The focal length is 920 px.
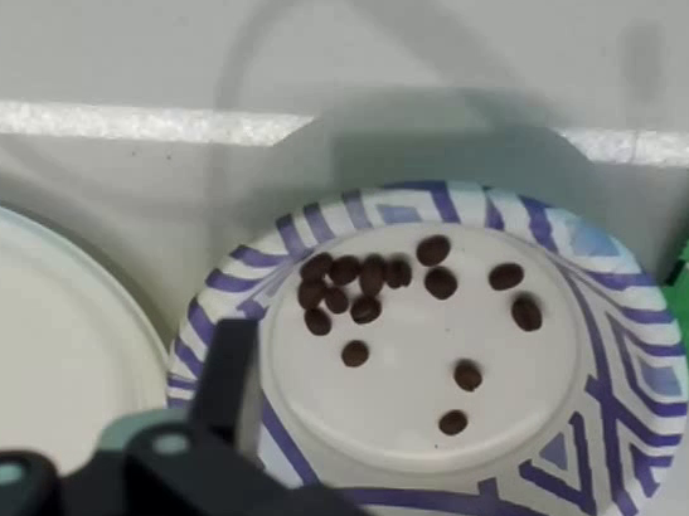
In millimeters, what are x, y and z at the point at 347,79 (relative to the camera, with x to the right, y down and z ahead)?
(1, -49, 254)

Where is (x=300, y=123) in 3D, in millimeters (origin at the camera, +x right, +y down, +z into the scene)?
(-13, -38, 261)

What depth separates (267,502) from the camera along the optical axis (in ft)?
0.315

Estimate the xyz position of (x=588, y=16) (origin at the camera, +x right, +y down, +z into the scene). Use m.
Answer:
(0.064, -0.063, 0.243)

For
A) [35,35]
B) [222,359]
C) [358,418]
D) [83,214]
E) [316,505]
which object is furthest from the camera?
[358,418]

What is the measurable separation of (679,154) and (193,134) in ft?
0.449

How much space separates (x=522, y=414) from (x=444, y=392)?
0.027 meters

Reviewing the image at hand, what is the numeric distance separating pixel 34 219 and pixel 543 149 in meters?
0.152

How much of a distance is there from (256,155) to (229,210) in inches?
0.78

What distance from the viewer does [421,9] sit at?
0.244 metres

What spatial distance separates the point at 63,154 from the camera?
0.881ft

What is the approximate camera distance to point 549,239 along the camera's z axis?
236 millimetres

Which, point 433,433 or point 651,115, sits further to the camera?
point 433,433

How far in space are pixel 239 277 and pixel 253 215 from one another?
34 mm

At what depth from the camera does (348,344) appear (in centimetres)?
29.5

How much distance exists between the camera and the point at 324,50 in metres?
0.251

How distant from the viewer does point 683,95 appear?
25.2cm

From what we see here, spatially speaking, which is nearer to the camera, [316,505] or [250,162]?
[316,505]

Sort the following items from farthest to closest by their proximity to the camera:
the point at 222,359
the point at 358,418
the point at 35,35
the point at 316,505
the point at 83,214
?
1. the point at 358,418
2. the point at 83,214
3. the point at 35,35
4. the point at 222,359
5. the point at 316,505

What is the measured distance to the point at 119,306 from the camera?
0.279 metres

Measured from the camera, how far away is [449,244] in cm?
27.6

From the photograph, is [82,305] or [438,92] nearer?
[438,92]
